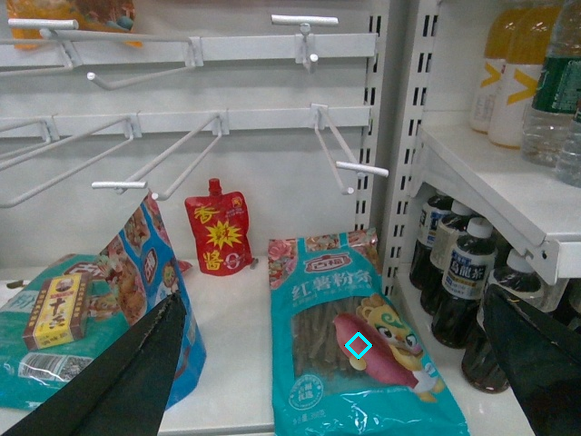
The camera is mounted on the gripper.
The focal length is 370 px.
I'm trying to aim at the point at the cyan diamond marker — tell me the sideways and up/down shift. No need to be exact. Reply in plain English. Slide 3 in to the right and 11 in down.
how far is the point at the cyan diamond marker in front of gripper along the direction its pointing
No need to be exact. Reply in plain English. 9 in ahead.
